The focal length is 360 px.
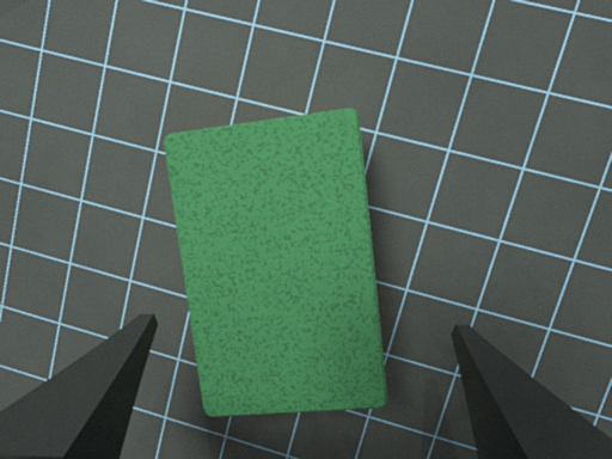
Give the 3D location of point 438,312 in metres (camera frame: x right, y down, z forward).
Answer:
(0.053, 0.033, 0.145)

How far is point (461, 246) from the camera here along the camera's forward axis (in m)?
0.141

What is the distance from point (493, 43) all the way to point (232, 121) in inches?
4.02

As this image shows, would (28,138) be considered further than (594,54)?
Yes

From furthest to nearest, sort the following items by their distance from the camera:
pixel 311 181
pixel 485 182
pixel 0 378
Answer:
pixel 0 378 > pixel 485 182 > pixel 311 181

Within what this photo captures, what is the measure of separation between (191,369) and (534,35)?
0.189 m

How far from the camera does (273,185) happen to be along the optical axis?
11.3cm

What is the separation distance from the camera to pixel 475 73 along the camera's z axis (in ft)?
0.440

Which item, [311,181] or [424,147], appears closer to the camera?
[311,181]

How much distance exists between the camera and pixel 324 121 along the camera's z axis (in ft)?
0.360

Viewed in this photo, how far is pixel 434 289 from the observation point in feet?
0.472

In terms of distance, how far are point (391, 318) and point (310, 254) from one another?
0.179ft

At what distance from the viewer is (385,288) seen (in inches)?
5.74

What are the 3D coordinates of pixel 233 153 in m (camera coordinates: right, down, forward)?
(-0.023, -0.024, 0.113)

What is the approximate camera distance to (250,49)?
0.141 meters

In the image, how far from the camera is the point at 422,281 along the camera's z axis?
0.144 m

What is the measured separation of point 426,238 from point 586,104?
74 mm
